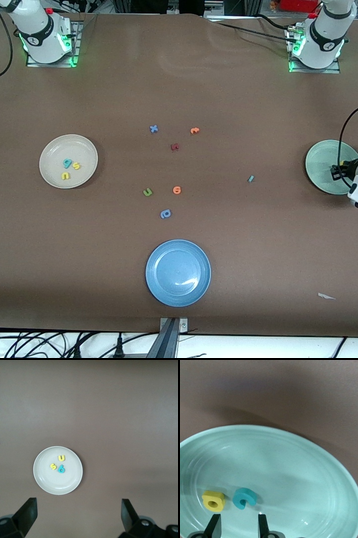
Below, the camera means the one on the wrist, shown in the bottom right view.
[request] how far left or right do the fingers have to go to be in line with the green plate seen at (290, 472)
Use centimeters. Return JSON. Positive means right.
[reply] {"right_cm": 4.9}
